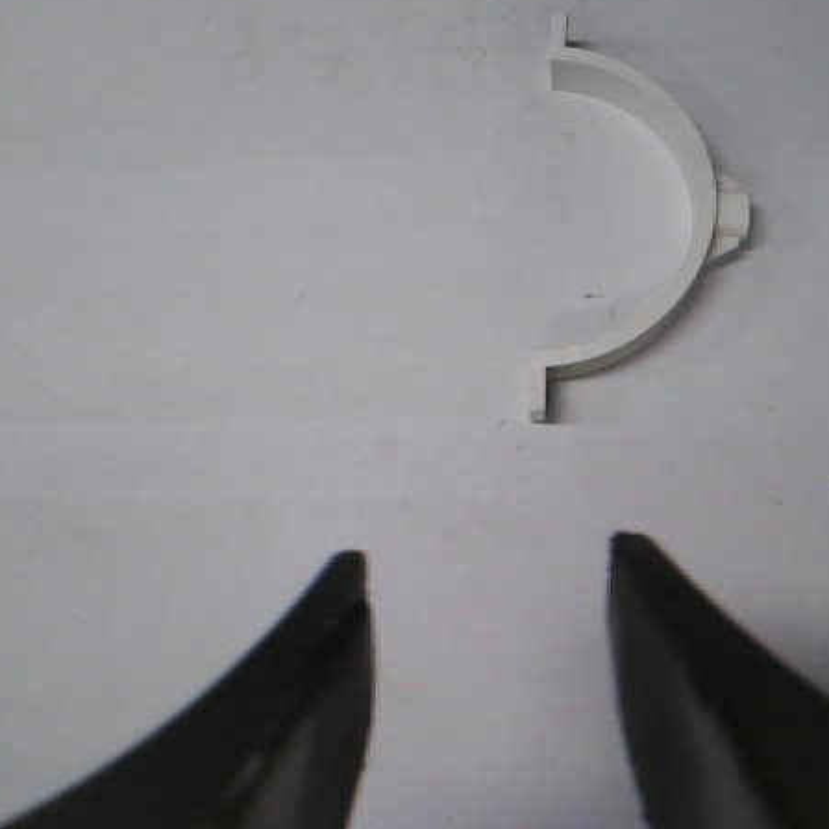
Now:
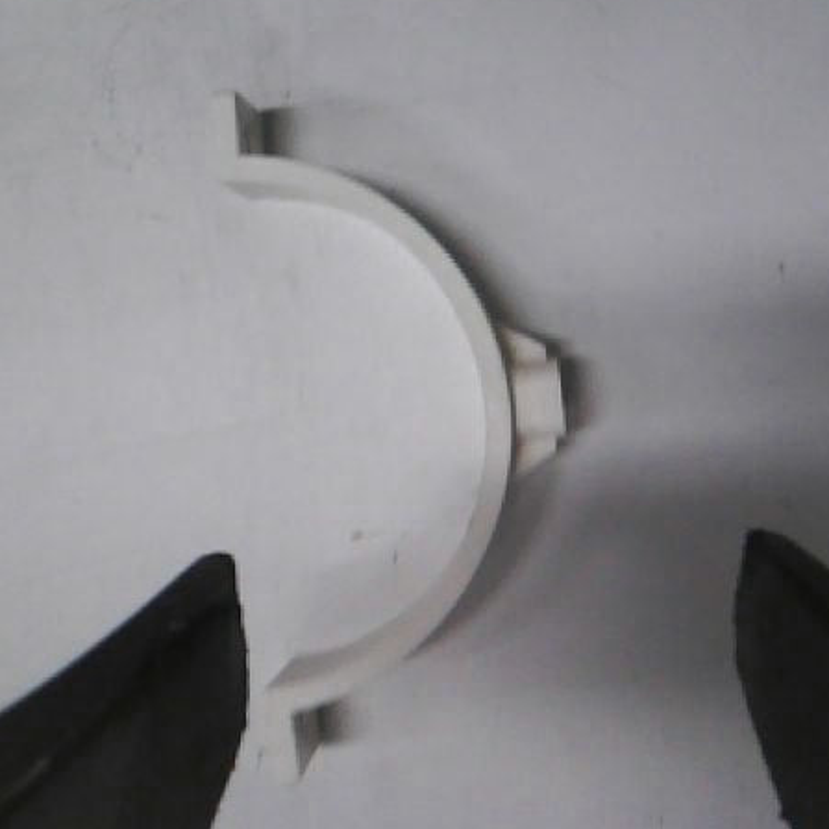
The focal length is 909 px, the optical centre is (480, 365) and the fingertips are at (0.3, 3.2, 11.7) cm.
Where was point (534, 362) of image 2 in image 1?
[733, 190]
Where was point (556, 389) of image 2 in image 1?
[746, 207]
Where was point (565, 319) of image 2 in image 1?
[749, 181]
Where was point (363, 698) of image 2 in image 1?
[578, 396]
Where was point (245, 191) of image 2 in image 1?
[553, 81]
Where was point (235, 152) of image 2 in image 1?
[562, 45]
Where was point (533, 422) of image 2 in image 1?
[729, 223]
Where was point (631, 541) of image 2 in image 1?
[779, 323]
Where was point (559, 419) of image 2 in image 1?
[745, 224]
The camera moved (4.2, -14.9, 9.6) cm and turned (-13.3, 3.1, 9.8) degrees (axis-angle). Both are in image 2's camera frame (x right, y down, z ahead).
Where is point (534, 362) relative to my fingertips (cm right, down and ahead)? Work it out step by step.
Match in image 1: (733, 190)
Lens distortion: small
With the camera's turn undone = (733, 190) rotated by (13.3, -3.1, -9.8) degrees = (645, -79)
Parallax in y = -79 - 362 = -441 px
Pixels from centre = -79 - 365 = -444 px
Depth = (focal length · move down - pixels from centre · move ahead) / parallax = (909 · (-14.9) - (-444) · 9.6) / (-441) = (-13544.1 - (-4262.4)) / (-441) = -9281.7 / (-441) = 21.0 cm
Right of the camera = (x - centre x) · depth / focal length = (534 - 480) · 21.0 / 909 = 1.2 cm
Down from the camera = (y - centre y) · depth / focal length = (362 - 365) · 21.0 / 909 = -0.1 cm
Offset = (right, down, depth) - fingertips = (1.2, -0.1, 21.0) - (0.3, 3.2, 11.7) = (0.9, -3.3, 9.3) cm
Between the fingers? no
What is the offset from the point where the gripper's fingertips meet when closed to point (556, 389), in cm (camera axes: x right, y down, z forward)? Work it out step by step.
Match in image 1: (746, 207)
Lens distortion: small
With the camera's turn undone = (746, 207) rotated by (13.3, -3.1, -9.8) degrees = (660, -62)
Parallax in y = -62 - 389 = -451 px
Pixels from centre = -62 - 365 = -427 px
Depth = (focal length · move down - pixels from centre · move ahead) / parallax = (909 · (-14.9) - (-427) · 9.6) / (-451) = (-13544.1 - (-4099.2)) / (-451) = -9444.9 / (-451) = 20.9 cm
Right of the camera = (x - centre x) · depth / focal length = (556 - 480) · 20.9 / 909 = 1.7 cm
Down from the camera = (y - centre y) · depth / focal length = (389 - 365) · 20.9 / 909 = 0.6 cm
Offset = (right, down, depth) - fingertips = (1.7, 0.6, 20.9) - (0.3, 3.2, 11.7) = (1.4, -2.6, 9.2) cm
Between the fingers? no
